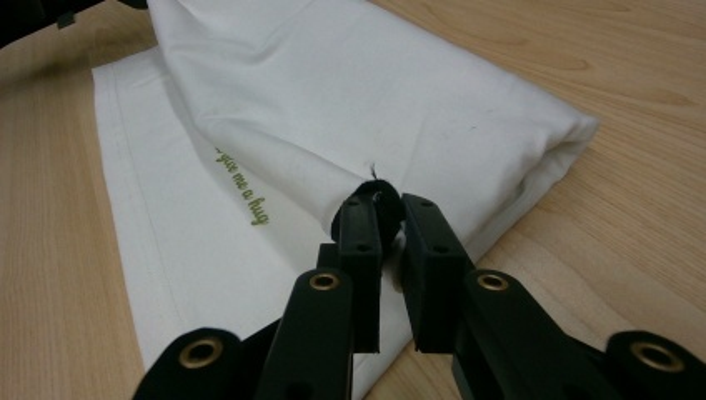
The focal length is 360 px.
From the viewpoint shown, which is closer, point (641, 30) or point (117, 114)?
point (641, 30)

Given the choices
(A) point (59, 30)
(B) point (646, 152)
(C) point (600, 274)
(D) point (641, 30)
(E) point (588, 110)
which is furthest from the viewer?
(A) point (59, 30)

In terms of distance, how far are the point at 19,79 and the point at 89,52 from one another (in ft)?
0.244

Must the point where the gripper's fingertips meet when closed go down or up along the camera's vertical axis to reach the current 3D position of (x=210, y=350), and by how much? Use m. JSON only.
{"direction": "down", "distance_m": 0.018}

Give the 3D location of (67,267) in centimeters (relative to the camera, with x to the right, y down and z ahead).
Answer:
(-15.1, 3.6, 19.0)

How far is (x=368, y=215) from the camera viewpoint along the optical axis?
90mm

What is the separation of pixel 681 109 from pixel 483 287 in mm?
176

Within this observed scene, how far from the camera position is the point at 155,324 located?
0.156 m

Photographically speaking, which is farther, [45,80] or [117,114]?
[45,80]

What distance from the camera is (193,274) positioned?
0.550ft

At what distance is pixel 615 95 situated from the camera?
18.4 centimetres

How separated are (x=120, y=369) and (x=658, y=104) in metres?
0.272

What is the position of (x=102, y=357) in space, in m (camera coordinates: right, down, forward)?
(-0.107, 0.067, 0.153)

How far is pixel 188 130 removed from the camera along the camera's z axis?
0.243 meters

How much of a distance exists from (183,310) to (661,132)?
0.752 ft

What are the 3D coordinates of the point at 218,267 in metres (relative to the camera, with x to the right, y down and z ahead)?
(-0.062, 0.031, 0.167)

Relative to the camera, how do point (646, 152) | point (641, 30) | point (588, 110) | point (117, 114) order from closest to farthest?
point (646, 152) → point (588, 110) → point (641, 30) → point (117, 114)

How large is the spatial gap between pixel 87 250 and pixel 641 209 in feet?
0.873

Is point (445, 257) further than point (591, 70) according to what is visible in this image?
No

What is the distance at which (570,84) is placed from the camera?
19.6 cm

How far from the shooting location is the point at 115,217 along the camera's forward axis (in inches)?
8.10

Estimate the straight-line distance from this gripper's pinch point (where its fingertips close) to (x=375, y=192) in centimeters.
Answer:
1.1

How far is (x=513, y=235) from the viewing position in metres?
0.146

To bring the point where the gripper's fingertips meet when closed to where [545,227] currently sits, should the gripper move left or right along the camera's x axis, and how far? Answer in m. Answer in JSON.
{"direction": "right", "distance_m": 0.070}

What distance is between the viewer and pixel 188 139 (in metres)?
0.237

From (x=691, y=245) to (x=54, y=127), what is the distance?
406 millimetres

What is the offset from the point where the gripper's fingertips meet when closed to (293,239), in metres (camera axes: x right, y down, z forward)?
(-0.036, 0.012, 0.055)
